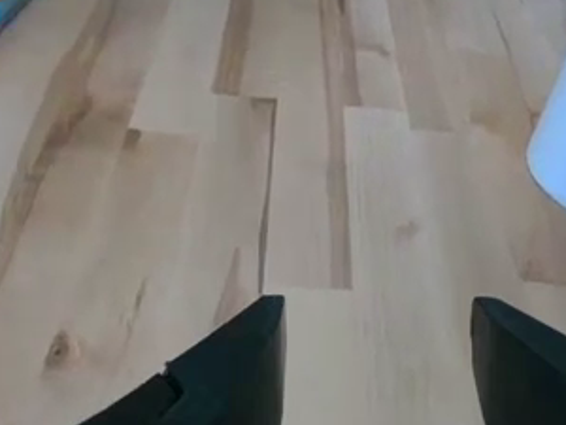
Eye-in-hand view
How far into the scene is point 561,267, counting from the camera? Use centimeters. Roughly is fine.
About 32 cm.
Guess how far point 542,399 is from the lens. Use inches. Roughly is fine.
About 3 in.
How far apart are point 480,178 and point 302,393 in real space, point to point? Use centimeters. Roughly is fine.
About 18 cm.
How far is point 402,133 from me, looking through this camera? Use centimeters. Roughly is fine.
About 39 cm.
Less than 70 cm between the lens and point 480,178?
Yes.
